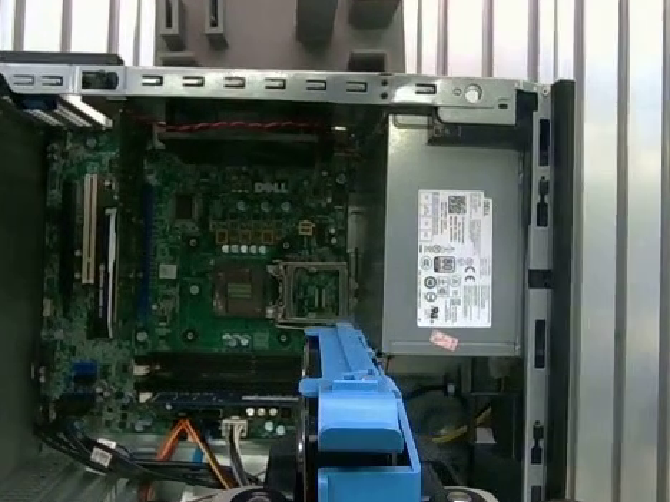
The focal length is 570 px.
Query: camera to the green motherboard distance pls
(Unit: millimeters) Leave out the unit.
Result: 456
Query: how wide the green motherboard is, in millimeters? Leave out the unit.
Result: 242
